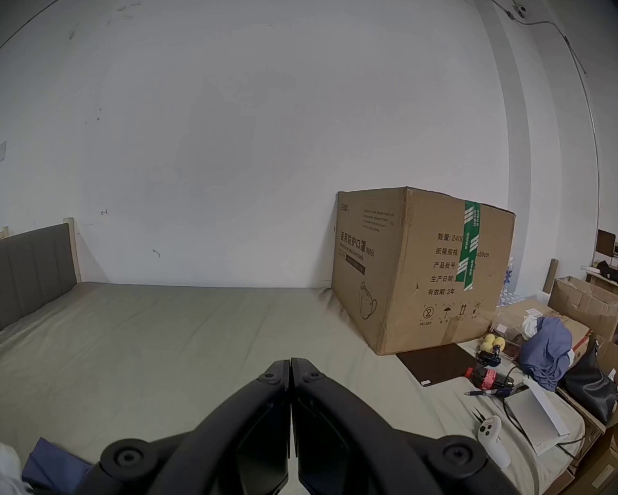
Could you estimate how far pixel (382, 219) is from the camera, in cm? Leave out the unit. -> 69.8
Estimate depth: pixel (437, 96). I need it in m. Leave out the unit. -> 1.123
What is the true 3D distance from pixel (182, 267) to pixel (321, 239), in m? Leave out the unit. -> 0.732
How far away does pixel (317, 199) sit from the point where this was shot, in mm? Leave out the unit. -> 1142
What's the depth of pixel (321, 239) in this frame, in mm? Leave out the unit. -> 1187
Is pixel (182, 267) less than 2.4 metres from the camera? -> yes
